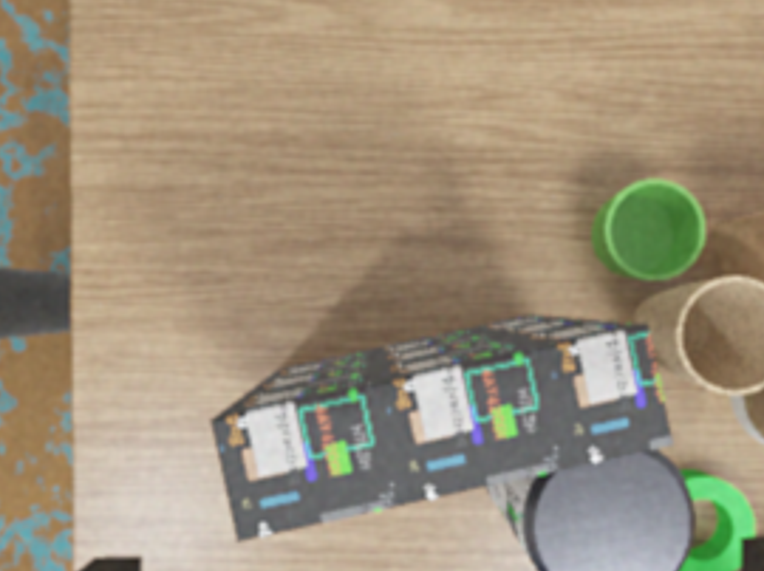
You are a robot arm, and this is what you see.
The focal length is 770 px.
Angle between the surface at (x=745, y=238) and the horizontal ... 90 degrees
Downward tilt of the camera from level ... 89 degrees
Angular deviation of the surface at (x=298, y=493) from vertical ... 90 degrees
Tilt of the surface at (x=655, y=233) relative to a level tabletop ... 1 degree
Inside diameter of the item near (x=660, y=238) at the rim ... 4 centimeters
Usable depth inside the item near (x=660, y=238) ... 3 centimeters
